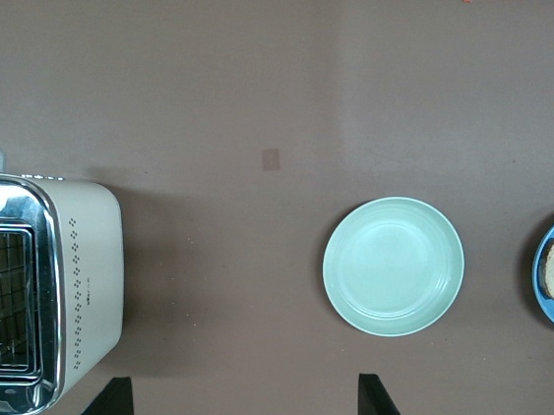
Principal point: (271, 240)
[request] Where would the toaster be in the camera's coordinate system (x right, y up, z backward)? Give x, y, z in meters.
[reply] (-0.225, -0.022, -0.366)
